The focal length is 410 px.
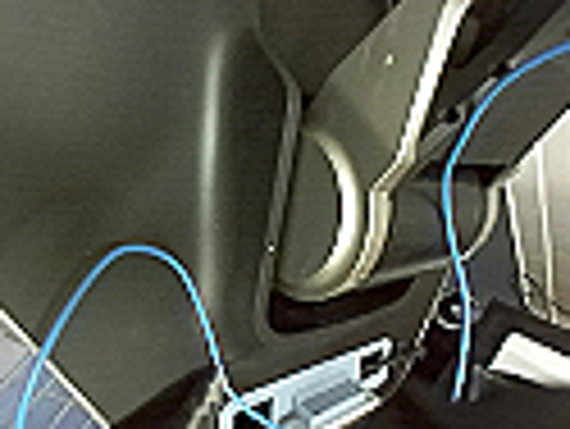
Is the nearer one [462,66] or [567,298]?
[462,66]

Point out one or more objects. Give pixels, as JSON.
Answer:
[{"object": "blue cable", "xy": [449, 171]}]

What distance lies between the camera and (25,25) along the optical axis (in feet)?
0.620

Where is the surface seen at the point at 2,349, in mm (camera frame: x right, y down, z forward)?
(-364, 173, 504)

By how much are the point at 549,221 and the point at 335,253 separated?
1478 mm

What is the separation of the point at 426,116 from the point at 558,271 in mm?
1724

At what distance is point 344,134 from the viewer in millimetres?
241

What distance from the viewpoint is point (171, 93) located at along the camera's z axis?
0.240 metres

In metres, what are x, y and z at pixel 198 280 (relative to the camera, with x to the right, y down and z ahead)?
(-0.058, 0.045, 0.271)

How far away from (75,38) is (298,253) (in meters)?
0.173

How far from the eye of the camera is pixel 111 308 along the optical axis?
23.6 cm

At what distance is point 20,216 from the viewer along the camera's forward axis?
0.197 metres

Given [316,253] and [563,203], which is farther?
[563,203]

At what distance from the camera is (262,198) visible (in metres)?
0.261

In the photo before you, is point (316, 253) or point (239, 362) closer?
point (316, 253)

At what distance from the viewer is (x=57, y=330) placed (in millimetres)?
175

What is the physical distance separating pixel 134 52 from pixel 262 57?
2.91 inches

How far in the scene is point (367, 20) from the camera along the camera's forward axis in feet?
1.289
